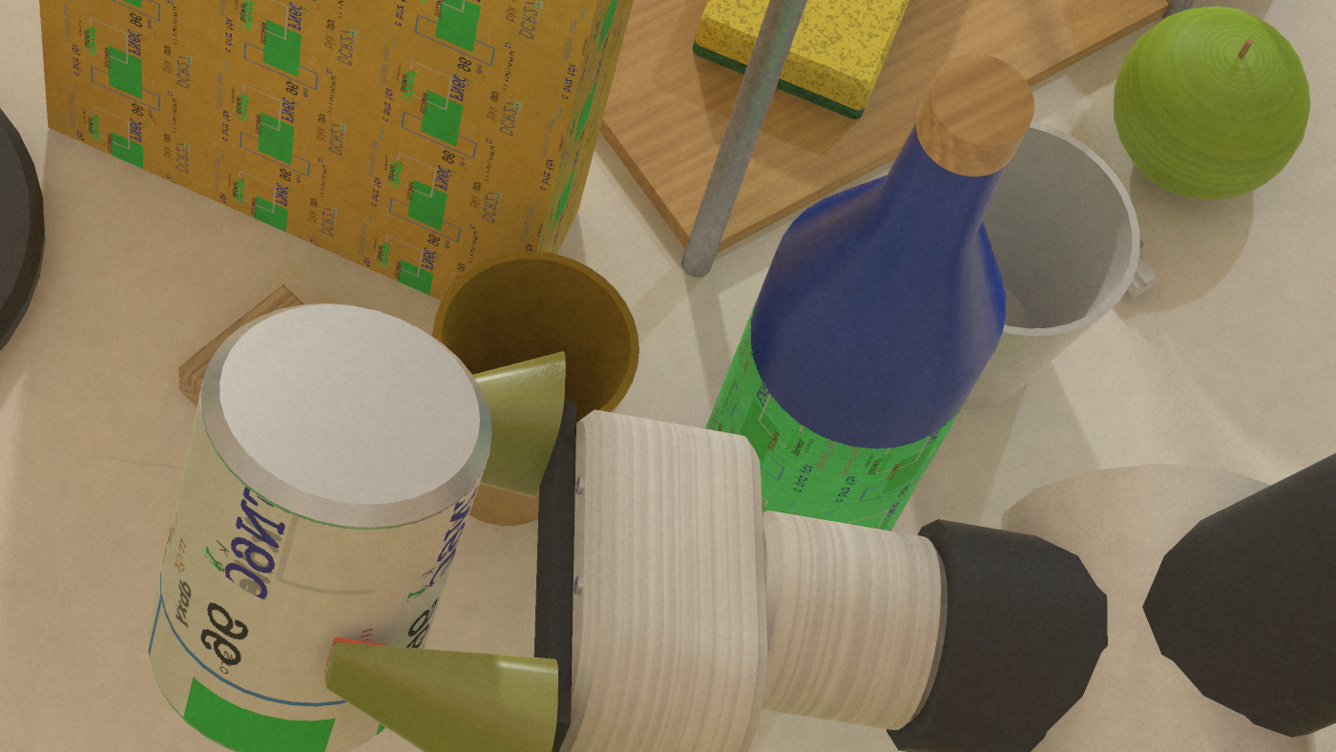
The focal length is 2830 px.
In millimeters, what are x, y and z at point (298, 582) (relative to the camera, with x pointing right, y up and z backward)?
(-92, -51, -704)

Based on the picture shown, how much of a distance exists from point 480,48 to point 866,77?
0.23 m

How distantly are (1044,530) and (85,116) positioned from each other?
0.45m

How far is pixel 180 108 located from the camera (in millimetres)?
1030

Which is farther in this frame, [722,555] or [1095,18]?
[1095,18]

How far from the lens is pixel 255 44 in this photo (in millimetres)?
974

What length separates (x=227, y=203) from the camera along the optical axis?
3.535 feet

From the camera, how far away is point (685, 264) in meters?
1.10

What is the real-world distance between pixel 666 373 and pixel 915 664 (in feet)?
1.11

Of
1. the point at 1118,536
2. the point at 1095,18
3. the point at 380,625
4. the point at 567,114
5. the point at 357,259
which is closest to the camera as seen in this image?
the point at 380,625

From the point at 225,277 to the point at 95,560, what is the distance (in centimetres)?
12.4

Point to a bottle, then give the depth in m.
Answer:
[881, 312], 0.856 m

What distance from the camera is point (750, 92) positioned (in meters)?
0.98

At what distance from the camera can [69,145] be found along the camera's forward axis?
1081 millimetres

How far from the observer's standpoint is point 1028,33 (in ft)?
3.82

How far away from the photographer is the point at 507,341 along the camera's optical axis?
1018mm

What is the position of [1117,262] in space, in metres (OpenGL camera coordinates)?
(0.165, 0.042, -1.040)

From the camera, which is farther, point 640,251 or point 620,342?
point 640,251
